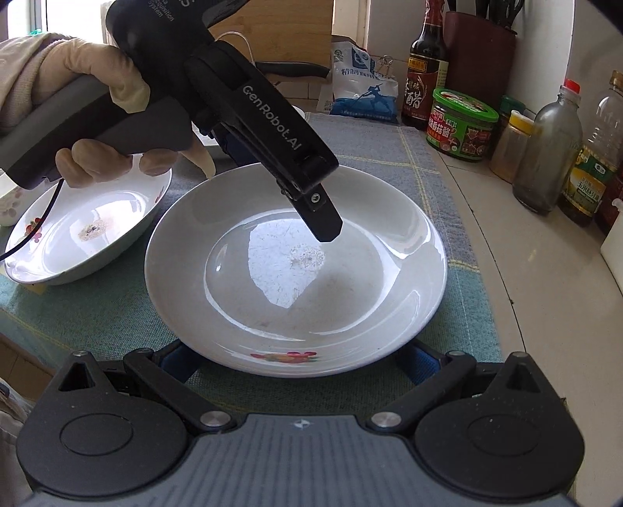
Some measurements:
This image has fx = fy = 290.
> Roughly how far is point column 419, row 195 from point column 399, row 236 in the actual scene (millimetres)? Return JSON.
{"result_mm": 96}
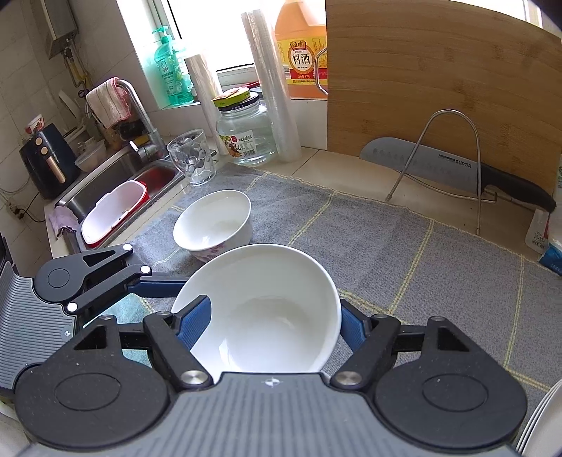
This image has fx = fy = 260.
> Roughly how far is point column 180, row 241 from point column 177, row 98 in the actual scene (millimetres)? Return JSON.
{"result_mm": 632}
